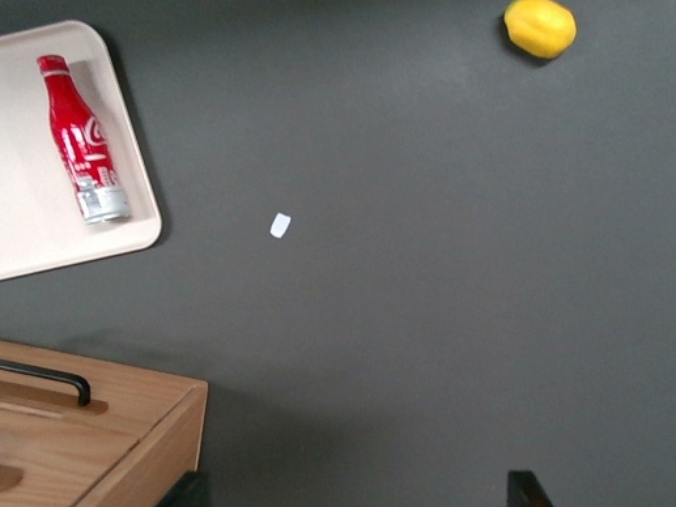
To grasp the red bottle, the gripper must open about 2 in.
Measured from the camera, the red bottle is 23 in away.
